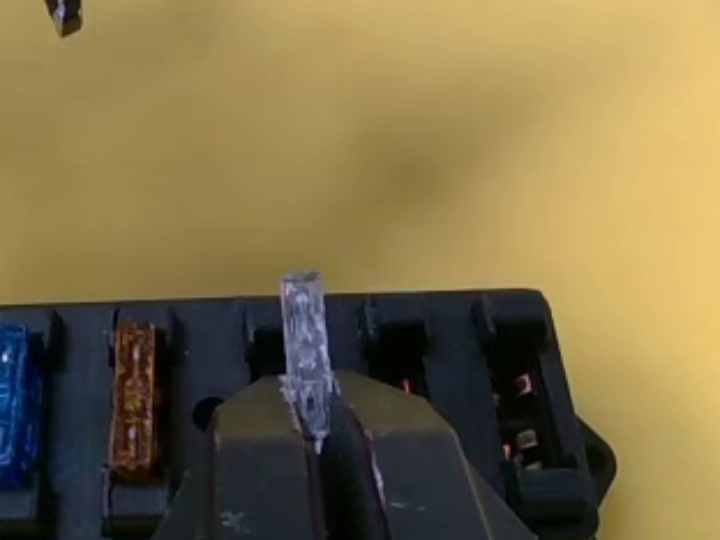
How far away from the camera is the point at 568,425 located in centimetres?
11.7

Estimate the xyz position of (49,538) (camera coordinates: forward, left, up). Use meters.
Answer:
(0.101, 0.037, -0.032)

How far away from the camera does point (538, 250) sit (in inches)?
6.33

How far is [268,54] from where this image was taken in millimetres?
183

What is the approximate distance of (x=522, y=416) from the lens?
0.119m

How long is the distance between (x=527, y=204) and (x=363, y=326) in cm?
5.8

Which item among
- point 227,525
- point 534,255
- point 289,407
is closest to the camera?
point 227,525

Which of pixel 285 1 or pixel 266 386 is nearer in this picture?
pixel 266 386

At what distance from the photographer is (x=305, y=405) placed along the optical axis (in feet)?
0.315

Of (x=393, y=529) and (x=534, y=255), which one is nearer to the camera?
(x=393, y=529)

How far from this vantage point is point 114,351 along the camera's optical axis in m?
0.112

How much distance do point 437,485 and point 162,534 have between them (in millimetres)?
22

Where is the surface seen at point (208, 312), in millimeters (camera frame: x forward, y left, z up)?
(121, 21, -6)

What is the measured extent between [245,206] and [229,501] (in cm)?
9.9

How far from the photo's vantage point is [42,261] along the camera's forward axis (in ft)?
0.496

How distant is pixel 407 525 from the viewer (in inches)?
2.68

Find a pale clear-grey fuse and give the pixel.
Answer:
(301, 319)
